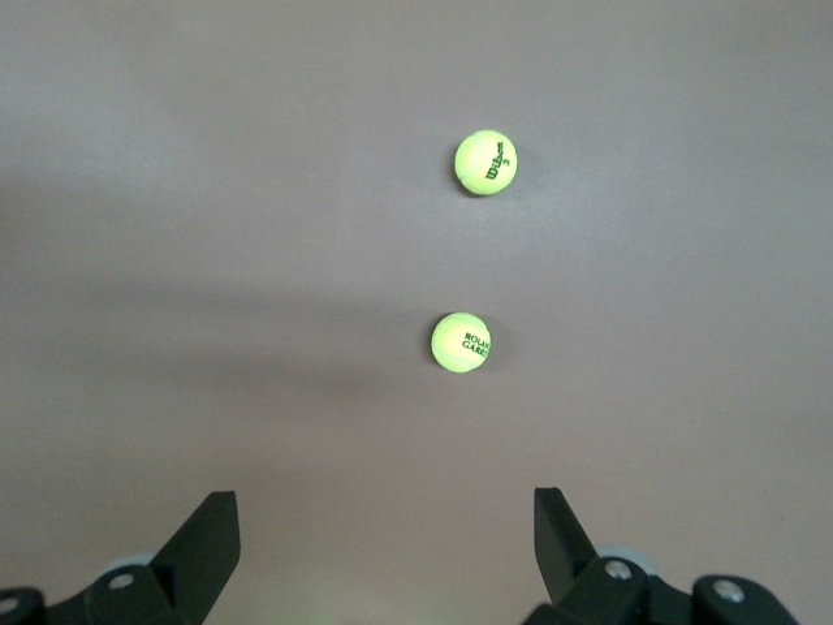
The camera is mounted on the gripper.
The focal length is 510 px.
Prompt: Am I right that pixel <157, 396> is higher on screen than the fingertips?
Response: yes

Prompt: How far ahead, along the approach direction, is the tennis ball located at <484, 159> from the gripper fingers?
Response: about 39.1 centimetres

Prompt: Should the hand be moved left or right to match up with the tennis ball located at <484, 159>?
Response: right

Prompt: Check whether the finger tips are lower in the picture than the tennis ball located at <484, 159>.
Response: yes

